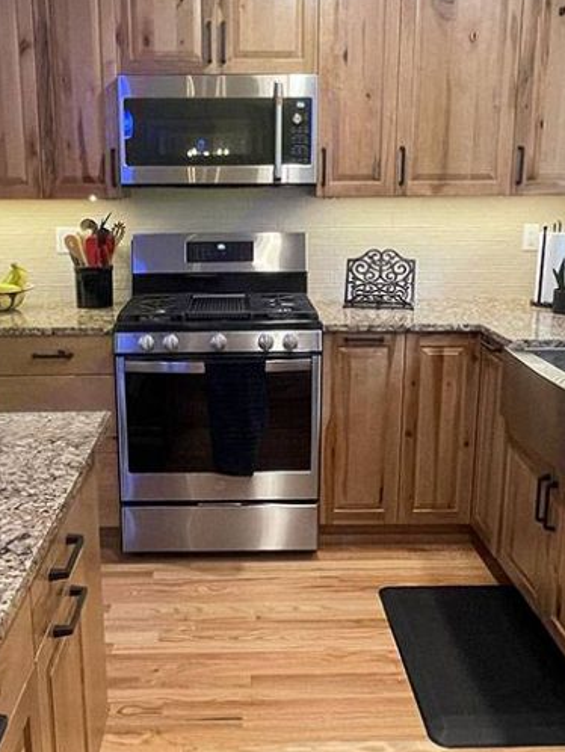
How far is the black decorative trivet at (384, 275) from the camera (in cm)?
299.6
